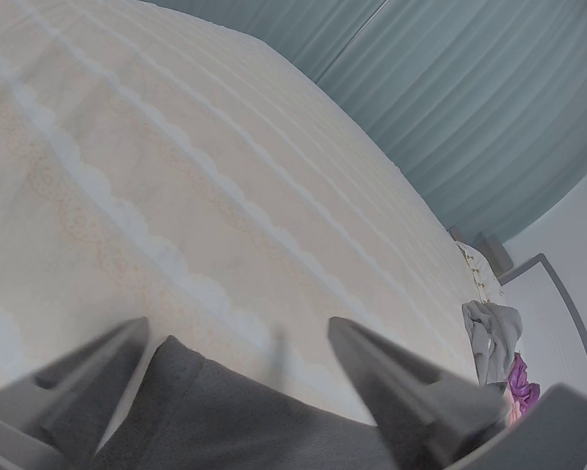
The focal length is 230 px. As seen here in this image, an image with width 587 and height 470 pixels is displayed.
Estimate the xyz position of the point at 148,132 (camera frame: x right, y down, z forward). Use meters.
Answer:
(-0.097, -0.070, 0.128)

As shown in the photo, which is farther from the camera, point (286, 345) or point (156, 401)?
point (286, 345)

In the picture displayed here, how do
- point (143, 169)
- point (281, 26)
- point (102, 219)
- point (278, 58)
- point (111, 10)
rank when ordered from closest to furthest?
1. point (102, 219)
2. point (143, 169)
3. point (111, 10)
4. point (278, 58)
5. point (281, 26)

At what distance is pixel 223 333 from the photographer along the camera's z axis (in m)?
0.10

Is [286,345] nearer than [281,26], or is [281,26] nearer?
[286,345]

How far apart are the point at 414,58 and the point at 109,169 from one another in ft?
5.00

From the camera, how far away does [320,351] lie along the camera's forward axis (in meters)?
0.14

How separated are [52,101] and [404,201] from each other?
2.343 ft

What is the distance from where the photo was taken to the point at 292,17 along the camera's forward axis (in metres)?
1.01

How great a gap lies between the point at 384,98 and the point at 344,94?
0.755 ft

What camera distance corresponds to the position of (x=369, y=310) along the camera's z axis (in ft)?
0.68

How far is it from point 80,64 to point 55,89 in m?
0.05

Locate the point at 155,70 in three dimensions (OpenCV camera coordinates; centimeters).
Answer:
(-13.1, -16.6, 17.1)

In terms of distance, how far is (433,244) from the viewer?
0.63 metres

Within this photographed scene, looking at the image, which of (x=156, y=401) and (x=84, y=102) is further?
(x=84, y=102)

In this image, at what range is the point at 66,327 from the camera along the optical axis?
57mm

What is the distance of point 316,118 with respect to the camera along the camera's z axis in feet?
1.55

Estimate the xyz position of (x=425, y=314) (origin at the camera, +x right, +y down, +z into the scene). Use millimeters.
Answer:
(185, 111, 307)

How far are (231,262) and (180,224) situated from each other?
0.04 metres

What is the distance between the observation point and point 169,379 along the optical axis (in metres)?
0.07

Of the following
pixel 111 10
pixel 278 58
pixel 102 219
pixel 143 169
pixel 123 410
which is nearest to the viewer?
pixel 123 410

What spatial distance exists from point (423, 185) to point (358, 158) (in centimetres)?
115.6

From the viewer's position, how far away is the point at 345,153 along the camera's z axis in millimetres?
452
